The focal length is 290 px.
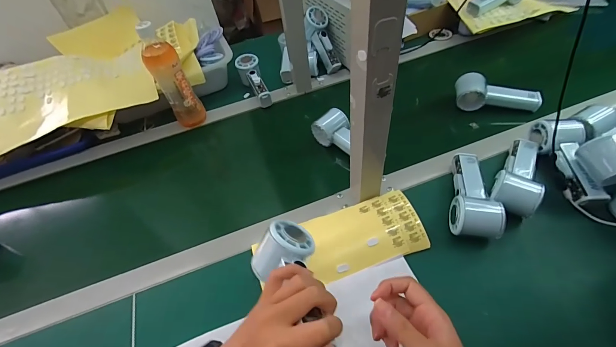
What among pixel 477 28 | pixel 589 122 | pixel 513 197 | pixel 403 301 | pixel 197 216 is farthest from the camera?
pixel 197 216

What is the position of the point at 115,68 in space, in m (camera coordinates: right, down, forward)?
(-0.431, -0.234, 0.657)

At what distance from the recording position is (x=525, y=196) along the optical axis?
414 mm

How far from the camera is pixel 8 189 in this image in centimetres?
69.1

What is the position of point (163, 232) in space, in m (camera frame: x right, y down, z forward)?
(-0.509, 0.207, 1.037)

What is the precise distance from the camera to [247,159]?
1110 mm

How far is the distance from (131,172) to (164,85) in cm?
46.1

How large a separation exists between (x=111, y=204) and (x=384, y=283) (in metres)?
0.911

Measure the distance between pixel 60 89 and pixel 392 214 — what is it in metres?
0.698

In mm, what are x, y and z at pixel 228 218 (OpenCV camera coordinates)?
(-308, 172, 1132)

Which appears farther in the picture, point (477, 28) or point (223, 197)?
point (223, 197)

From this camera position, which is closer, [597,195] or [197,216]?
[597,195]

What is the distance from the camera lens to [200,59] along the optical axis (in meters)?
0.698

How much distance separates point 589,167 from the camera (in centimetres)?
43.3

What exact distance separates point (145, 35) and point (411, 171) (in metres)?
0.532

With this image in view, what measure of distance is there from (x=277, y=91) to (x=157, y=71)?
26.2 cm

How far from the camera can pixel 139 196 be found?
957mm

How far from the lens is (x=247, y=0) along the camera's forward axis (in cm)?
221.3

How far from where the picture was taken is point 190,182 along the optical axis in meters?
1.038

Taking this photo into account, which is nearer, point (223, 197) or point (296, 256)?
point (296, 256)

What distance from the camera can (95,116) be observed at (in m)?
0.573

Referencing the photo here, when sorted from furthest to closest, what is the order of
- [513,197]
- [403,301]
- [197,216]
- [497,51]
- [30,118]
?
[197,216], [497,51], [30,118], [513,197], [403,301]

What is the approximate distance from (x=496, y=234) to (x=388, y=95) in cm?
24.9
